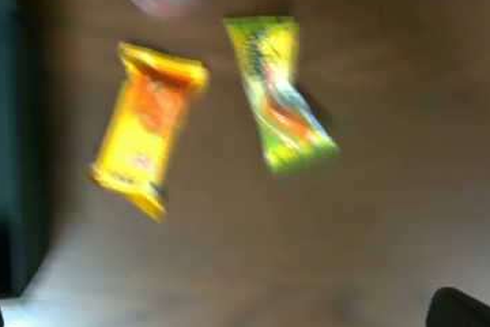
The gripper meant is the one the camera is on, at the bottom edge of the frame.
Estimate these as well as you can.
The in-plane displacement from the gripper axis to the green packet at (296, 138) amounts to 0.067 metres right and 0.056 metres down.
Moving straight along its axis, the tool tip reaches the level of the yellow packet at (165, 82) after 0.254 metres.
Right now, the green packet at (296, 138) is 0.264 metres from the gripper tips.
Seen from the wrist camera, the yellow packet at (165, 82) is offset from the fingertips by 0.034 metres left.
